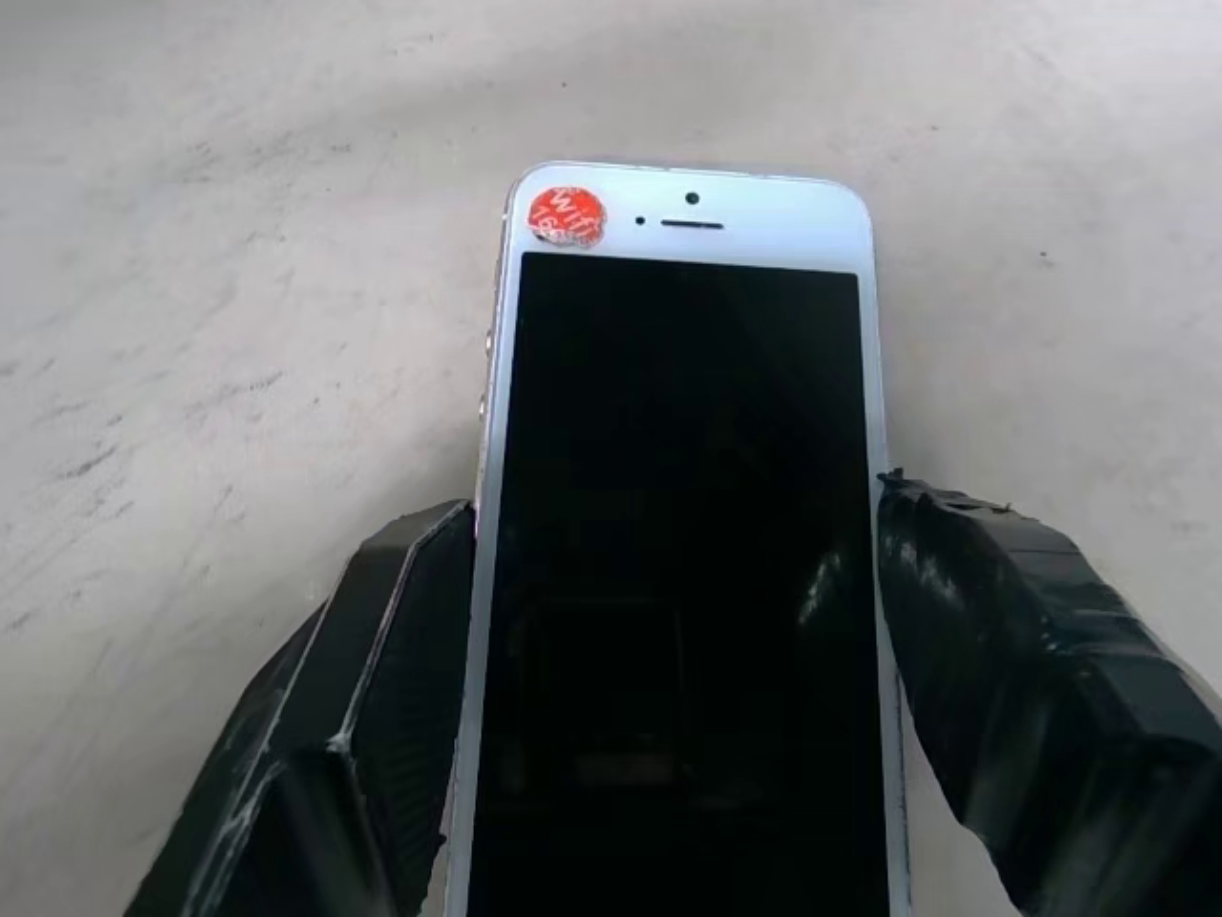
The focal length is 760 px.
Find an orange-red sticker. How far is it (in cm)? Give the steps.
Location: (566, 214)
Edges: (527, 216), (604, 216)
Span in pixels = 604 − 527 = 77 px
True span ≈ 1.1 cm
Distance from the camera = focal length × true span / span in pixels = 760 × 1.1 / 77 = 10.9 cm
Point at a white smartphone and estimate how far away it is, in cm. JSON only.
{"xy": [701, 295], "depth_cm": 11.1}
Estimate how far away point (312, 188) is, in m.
0.121
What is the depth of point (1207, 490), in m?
0.119
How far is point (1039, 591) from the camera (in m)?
0.067
